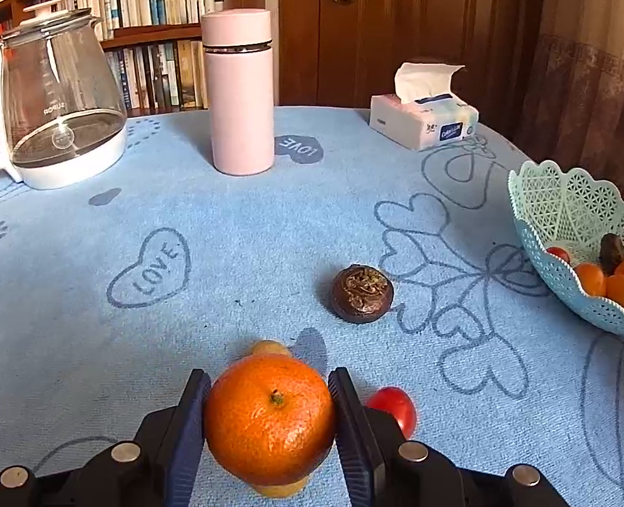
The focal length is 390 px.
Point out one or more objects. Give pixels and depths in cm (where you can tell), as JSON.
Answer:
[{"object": "orange mandarin", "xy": [269, 418], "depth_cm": 9.1}, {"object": "pink flask", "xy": [241, 92], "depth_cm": 32.5}, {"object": "small yellowish fruit", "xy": [269, 347]}, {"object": "glass kettle", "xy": [56, 99]}, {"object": "mint lattice basket", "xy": [579, 218], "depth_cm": 33.2}, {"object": "tissue pack", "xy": [424, 117], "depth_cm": 42.5}]

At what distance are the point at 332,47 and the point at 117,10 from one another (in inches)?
26.94

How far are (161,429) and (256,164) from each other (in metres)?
0.323

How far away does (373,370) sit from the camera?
208 mm

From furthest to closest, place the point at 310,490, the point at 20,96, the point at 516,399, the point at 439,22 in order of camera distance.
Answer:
the point at 439,22, the point at 20,96, the point at 516,399, the point at 310,490

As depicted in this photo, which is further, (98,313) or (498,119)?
(498,119)

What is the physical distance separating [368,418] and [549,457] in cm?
15.7

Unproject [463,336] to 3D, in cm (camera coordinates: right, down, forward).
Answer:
(9.8, 5.1, 23.0)

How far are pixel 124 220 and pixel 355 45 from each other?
1.041 m

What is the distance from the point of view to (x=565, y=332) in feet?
0.773

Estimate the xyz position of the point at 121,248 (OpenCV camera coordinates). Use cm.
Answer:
(-14.5, -0.5, 27.0)

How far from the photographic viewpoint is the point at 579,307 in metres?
0.220

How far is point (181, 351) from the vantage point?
207mm

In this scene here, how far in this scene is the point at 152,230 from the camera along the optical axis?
0.954ft

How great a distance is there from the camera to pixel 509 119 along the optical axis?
112.8 centimetres

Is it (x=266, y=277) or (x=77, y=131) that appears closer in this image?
(x=266, y=277)

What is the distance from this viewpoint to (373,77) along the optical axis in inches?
44.54

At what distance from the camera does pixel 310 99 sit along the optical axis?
1201 mm
